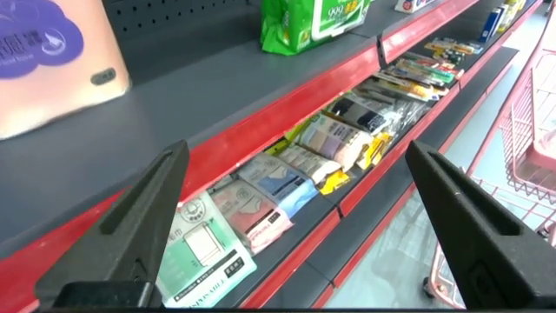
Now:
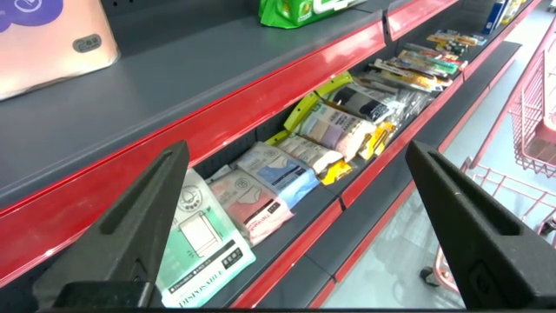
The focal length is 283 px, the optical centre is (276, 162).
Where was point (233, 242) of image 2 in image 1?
[235, 251]
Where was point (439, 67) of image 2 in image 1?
[435, 76]
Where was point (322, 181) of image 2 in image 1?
[321, 190]
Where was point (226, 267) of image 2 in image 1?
[228, 276]
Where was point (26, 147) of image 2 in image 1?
[54, 180]
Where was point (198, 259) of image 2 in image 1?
[202, 268]
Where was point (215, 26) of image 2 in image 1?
[220, 51]
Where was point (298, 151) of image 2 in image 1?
[297, 161]
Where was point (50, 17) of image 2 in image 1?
[72, 57]
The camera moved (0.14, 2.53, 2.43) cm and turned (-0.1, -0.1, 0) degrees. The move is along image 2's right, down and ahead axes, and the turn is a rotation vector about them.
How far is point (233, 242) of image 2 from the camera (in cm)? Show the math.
Match in image 1: (235, 251)
Lens distortion: small
With the camera's turn undone = (235, 251) rotated by (0.1, 0.1, 0) degrees = (236, 250)
Disparity in y = 250 - 242 = 8 px, too small to triangulate
Depth by eye ~ 55.5 cm
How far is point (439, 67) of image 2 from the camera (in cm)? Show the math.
Match in image 1: (435, 76)
Lens distortion: small
With the camera's turn undone = (435, 76) rotated by (0.1, 0.1, 0) degrees = (436, 75)
Disparity in y = 75 - 67 = 8 px, too small to triangulate
Depth by eye ~ 112.9 cm
